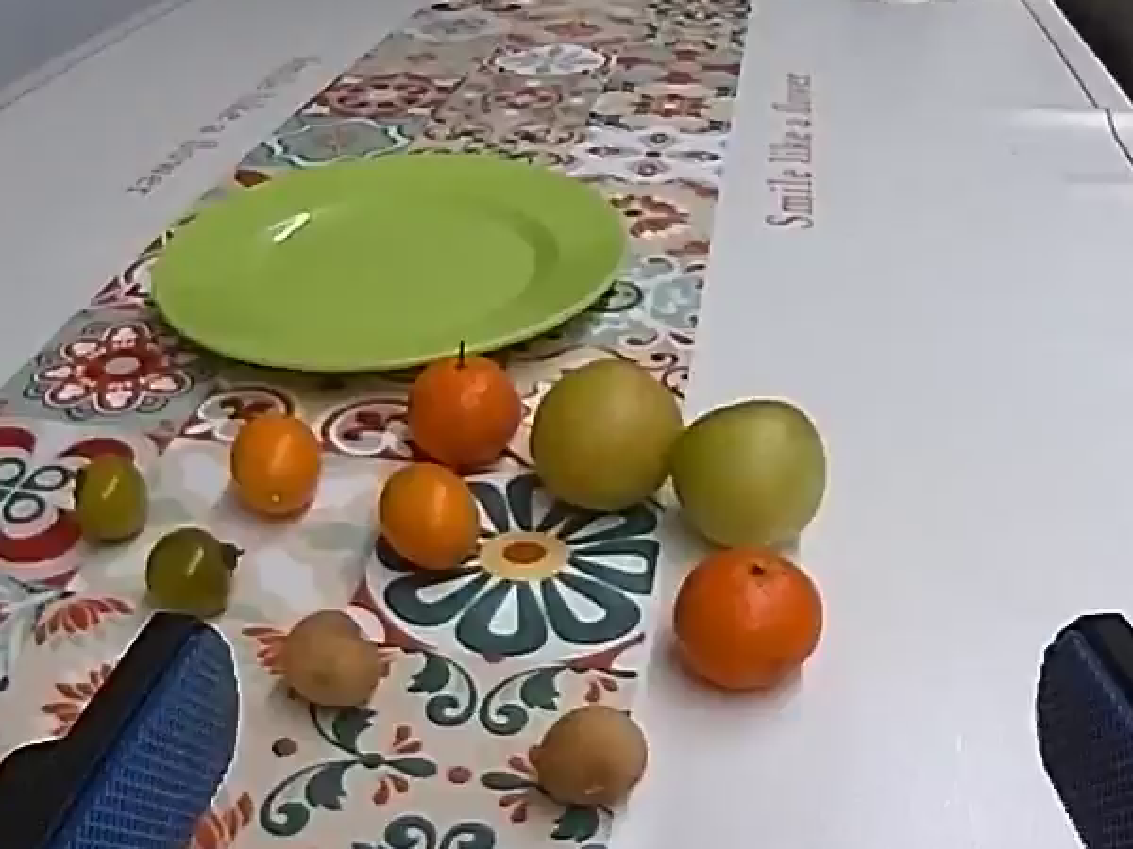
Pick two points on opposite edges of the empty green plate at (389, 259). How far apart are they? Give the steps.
Real size: about 22.2 cm
Edge pixels: (153, 305), (623, 218)
Apparent size = sqrt((623 - 153)^2 + (305 - 218)^2) = 478 px
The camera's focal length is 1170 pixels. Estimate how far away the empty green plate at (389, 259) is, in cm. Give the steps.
Distance from the camera = focal length * real size / apparent size = 1170 * 22.2 / 478 = 54.3 cm
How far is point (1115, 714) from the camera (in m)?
0.09
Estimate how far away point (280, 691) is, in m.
0.32
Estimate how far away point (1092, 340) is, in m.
0.50
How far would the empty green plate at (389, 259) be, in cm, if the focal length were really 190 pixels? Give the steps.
Distance from the camera = focal length * real size / apparent size = 190 * 22.2 / 478 = 8.8 cm
